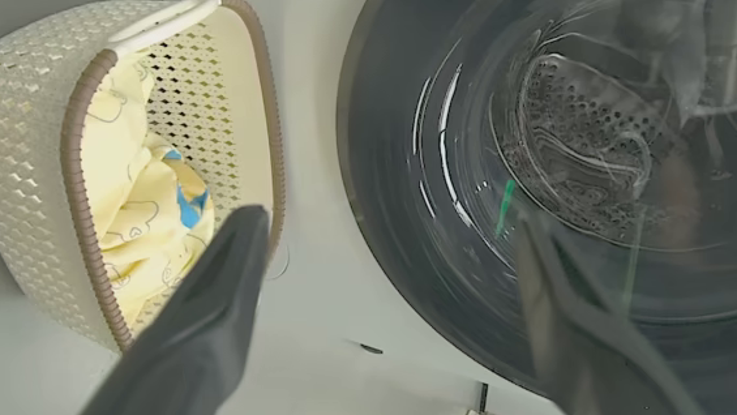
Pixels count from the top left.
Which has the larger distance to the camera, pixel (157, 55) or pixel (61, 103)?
Pixel (157, 55)
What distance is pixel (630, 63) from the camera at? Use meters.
~0.493m
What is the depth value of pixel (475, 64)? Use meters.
~0.495m
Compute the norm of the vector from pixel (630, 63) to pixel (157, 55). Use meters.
~0.399m
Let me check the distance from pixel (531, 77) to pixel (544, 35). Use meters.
~0.042m
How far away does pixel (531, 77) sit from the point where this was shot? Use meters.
~0.525m
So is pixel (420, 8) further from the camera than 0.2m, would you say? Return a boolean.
True
